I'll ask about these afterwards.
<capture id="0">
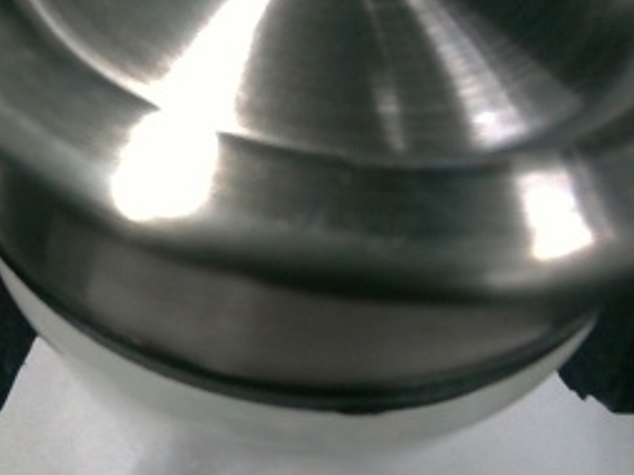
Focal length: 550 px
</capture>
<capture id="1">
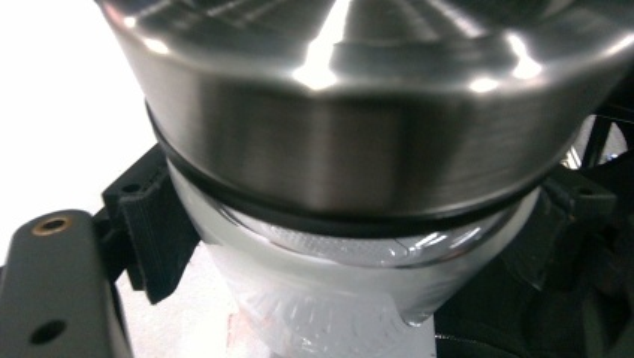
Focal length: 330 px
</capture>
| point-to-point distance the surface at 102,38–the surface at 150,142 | 15.4 cm. |
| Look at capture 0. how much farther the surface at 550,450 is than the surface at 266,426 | 11.2 cm. |
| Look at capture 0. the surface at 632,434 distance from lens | 19.6 cm. |
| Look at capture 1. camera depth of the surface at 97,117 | 24.8 cm. |
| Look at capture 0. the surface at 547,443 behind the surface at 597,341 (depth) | 10.1 cm. |
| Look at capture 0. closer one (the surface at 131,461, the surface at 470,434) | The surface at 131,461. |
